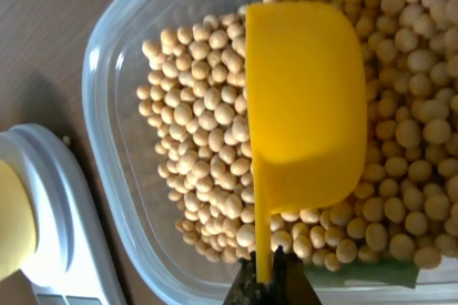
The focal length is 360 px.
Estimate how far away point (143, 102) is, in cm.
15.1
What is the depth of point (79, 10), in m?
0.266
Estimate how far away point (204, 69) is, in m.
0.129
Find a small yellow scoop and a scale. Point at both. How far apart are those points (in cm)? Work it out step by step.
Small yellow scoop: pixel (304, 59), depth ≈ 9.2 cm
Scale: pixel (68, 270), depth ≈ 30.6 cm
Offset across the image ≈ 21.3 cm
Depth offset = 30.6 − 9.2 = 21.4 cm
Total distance = √(offset across the image² + depth offset²) = √(21.3² + 21.4²) = 30.2 cm
